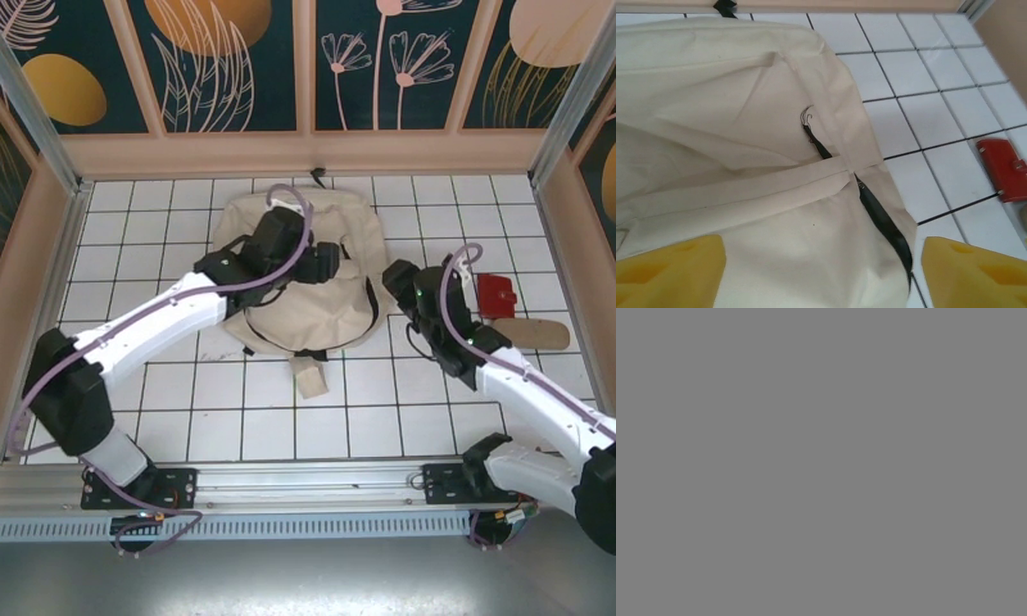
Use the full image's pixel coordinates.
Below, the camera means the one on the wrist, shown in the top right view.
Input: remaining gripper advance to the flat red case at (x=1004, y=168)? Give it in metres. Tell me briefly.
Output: About 0.287 metres, forward only.
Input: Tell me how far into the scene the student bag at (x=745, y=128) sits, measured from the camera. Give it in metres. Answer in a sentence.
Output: The depth is 0.268 metres.
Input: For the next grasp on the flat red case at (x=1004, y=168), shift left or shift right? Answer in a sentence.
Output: Pretty sure it's right.
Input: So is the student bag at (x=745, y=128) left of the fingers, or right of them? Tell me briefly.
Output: Confirmed: left.
